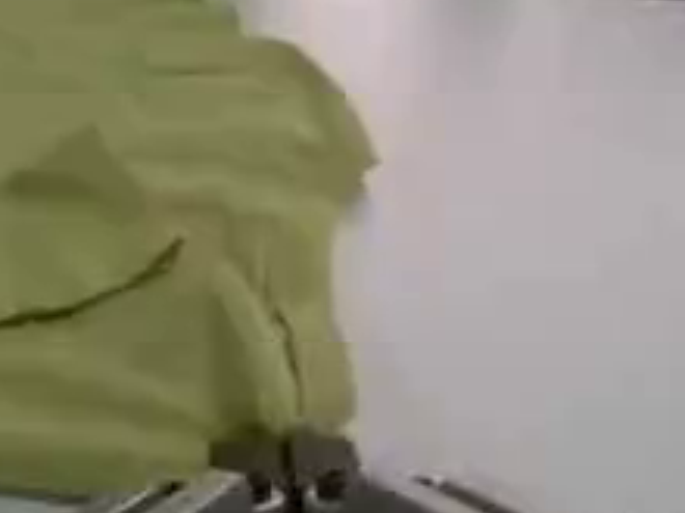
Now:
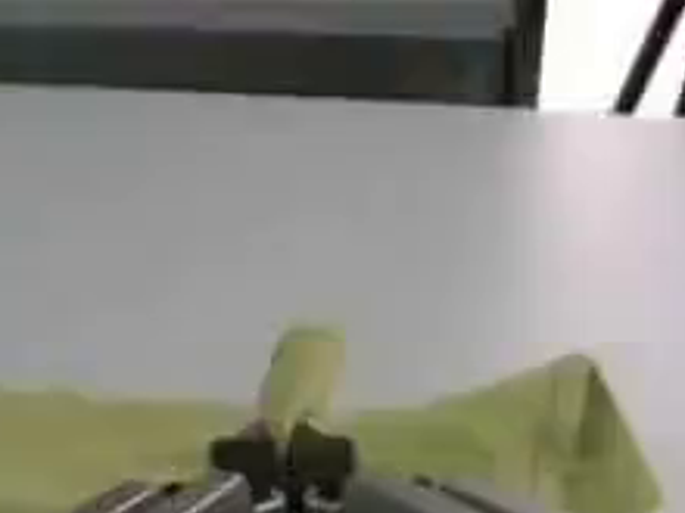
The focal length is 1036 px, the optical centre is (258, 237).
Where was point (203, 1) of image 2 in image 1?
out of view
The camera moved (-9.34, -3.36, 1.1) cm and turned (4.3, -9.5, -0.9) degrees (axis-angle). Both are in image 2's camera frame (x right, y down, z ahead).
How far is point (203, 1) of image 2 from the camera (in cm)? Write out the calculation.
In image 1: out of view, so can't triangulate
Depth ~ 105.6 cm
